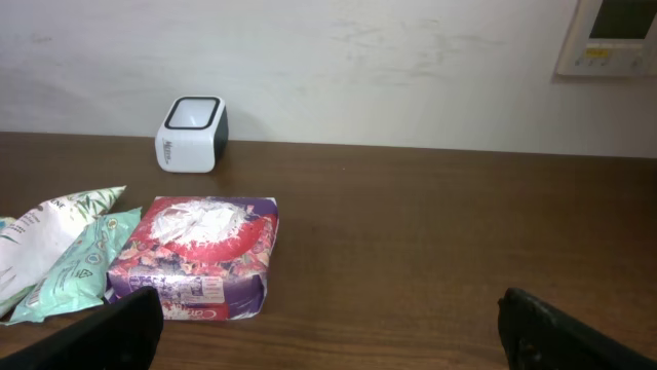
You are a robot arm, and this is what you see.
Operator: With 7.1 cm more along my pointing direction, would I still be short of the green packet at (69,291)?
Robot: Yes
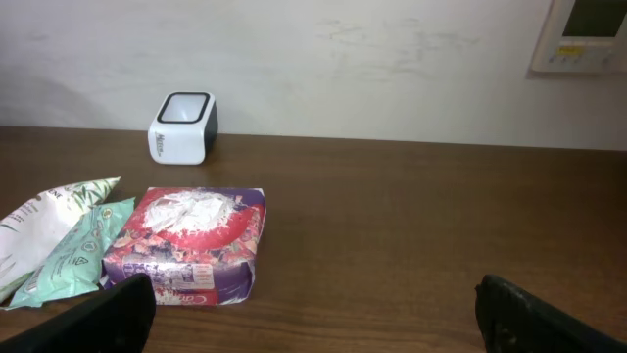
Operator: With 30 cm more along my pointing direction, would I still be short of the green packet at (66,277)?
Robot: No
